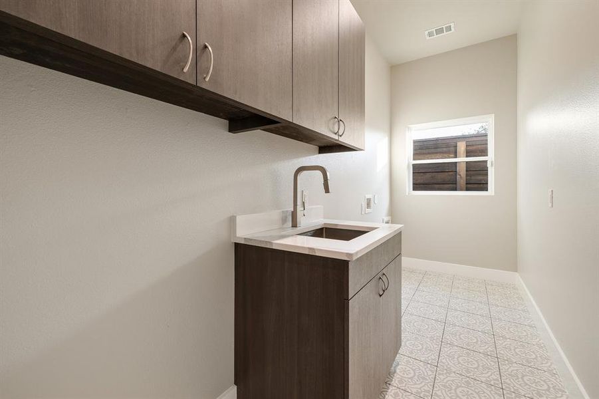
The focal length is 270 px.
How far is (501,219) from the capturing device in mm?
3186

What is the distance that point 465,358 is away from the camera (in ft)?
5.76

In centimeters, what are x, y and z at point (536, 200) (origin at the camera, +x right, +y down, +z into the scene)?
(198, 1, 227)

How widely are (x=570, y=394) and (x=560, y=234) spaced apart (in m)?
0.87

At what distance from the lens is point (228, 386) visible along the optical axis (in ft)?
4.31

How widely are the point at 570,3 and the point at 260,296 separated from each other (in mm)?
2376

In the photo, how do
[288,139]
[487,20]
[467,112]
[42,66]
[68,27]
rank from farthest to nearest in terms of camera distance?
1. [467,112]
2. [487,20]
3. [288,139]
4. [42,66]
5. [68,27]

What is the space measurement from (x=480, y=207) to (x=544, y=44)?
71.3 inches

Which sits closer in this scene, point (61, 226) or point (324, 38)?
point (61, 226)

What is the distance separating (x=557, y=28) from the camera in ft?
5.84

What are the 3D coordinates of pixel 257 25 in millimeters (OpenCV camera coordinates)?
(-147, -610, 949)

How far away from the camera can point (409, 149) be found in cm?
377

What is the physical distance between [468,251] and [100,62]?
3.86 meters

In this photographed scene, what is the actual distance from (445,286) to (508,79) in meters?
2.47

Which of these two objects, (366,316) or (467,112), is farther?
(467,112)

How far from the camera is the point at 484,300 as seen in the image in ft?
8.75

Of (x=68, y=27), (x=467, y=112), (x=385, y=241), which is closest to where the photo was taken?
(x=68, y=27)

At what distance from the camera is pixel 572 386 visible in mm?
1457

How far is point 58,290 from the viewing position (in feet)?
2.55

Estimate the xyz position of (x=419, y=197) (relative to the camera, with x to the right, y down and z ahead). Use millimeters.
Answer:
(1616, -31, 3654)

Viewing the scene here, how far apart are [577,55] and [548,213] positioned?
1.04 meters

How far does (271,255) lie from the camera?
120 cm

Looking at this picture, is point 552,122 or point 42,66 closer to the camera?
point 42,66
